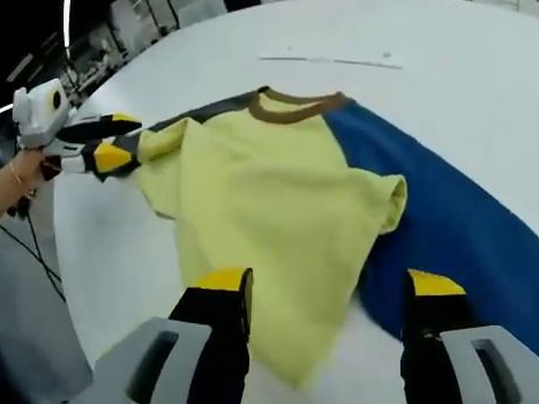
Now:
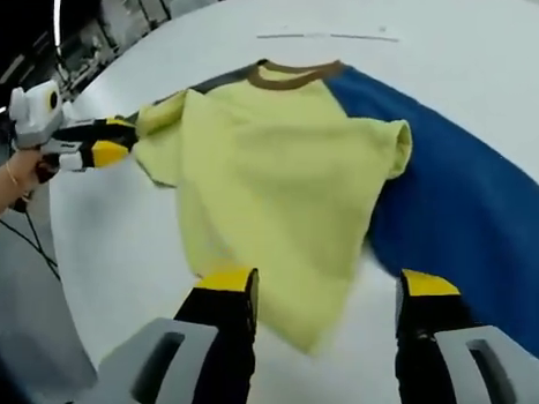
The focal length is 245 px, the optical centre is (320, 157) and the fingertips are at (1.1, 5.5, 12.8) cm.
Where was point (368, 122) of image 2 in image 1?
[365, 174]
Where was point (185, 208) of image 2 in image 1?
[183, 242]
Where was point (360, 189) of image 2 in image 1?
[352, 243]
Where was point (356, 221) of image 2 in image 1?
[346, 277]
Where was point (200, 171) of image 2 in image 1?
[198, 206]
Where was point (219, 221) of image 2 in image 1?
[216, 261]
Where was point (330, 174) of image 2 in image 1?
[324, 227]
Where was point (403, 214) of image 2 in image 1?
[393, 268]
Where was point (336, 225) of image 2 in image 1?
[327, 279]
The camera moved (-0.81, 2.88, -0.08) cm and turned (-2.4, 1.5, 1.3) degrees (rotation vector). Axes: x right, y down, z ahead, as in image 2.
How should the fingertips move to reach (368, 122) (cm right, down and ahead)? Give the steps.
Same point in image 1: (365, 174)
Lens distortion: small
Without the rotation = (365, 174) rotated by (2.4, -1.5, -1.3) degrees = (359, 163)
Disparity in y = 163 - 122 = 41 px
Pixels from centre = 163 - 157 = 6 px
Depth = (focal length × move down - pixels from centre × move ahead) / disparity = (245 × 2.88 - 6 × (-0.08)) / 41 = (705.6 - (-0.48)) / 41 = 706.08 / 41 = 17.2 cm
Right of the camera = (x - centre x) × depth / focal length = (368 - 320) × 17.2 / 245 = 3.4 cm
Down from the camera = (y - centre y) × depth / focal length = (122 - 157) × 17.2 / 245 = -2.5 cm
Offset = (right, down, depth) - fingertips = (3.4, -2.5, 17.2) - (1.1, 5.5, 12.8) = (2.3, -8.0, 4.4) cm
Between the fingers? no
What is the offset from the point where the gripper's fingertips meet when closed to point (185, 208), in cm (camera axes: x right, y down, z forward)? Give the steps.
Same point in image 1: (183, 242)
Lens distortion: too large to triangulate
Depth by eye ≈ 18.6 cm
Right of the camera ≈ -11.7 cm
Down from the camera ≈ 4.4 cm
Offset = (right, down, depth) - fingertips = (-11.7, 4.4, 18.6) - (1.1, 5.5, 12.8) = (-12.8, -1.1, 5.8) cm
Between the fingers? no
